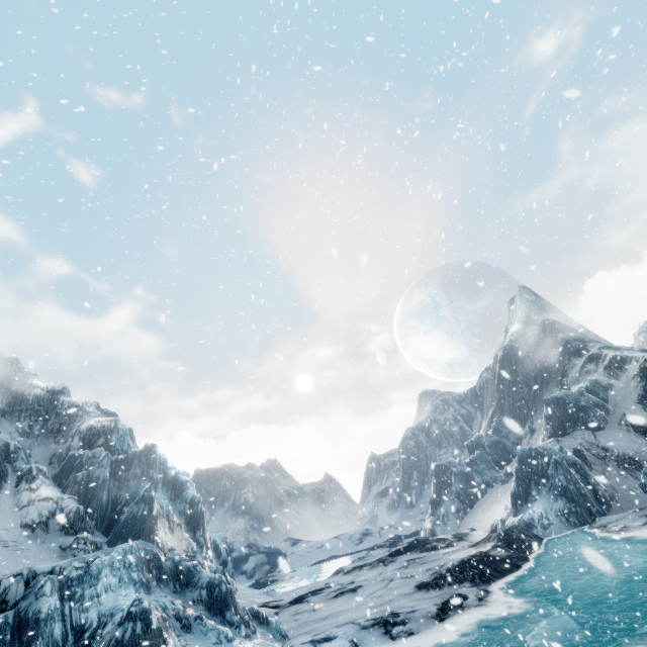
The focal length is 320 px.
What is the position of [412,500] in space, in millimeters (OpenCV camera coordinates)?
(21347, 42333, 77188)

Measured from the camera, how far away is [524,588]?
46.1ft

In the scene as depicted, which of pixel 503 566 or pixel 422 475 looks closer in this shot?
pixel 503 566

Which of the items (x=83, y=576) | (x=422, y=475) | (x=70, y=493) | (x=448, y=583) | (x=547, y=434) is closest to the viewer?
(x=83, y=576)

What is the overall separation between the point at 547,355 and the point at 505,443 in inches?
632

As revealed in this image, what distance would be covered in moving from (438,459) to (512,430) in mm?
37619

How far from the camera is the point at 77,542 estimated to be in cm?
2025

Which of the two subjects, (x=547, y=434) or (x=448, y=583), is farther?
(x=547, y=434)

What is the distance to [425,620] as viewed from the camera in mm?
12398

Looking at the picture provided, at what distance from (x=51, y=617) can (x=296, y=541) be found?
59558 millimetres

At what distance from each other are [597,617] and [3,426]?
141ft

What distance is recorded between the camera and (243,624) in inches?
533

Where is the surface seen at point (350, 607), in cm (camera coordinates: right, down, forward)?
(141, 1496, 1706)

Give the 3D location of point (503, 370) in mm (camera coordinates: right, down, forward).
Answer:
(30052, 7829, 53875)

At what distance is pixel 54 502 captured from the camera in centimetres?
2345

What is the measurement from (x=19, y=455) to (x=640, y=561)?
4067 centimetres

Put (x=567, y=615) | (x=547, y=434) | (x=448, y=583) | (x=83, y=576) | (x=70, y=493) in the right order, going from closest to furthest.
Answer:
(x=567, y=615), (x=83, y=576), (x=448, y=583), (x=70, y=493), (x=547, y=434)

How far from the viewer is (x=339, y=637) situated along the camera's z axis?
41.2 feet

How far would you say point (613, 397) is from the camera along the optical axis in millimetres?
33031

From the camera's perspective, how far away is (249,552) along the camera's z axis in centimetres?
5525

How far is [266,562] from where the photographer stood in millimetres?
52688

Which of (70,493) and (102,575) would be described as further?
(70,493)

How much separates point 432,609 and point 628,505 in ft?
65.4
